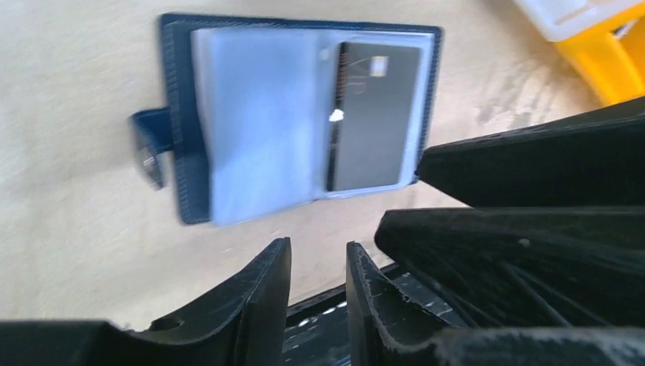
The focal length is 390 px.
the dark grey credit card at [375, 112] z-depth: 22.4 cm.
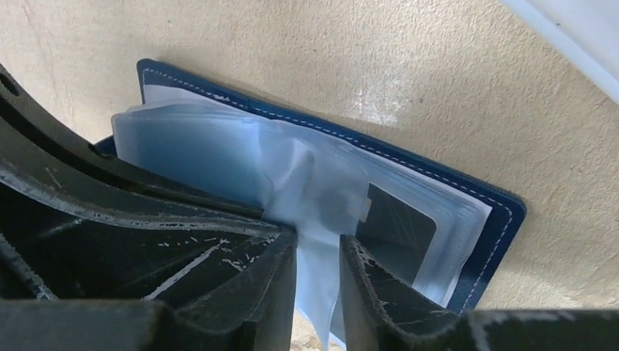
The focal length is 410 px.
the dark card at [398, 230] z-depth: 14.6 cm.
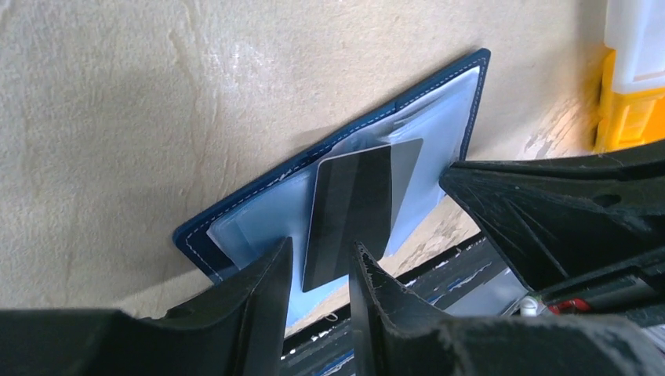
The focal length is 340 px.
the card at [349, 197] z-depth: 15.5 cm.
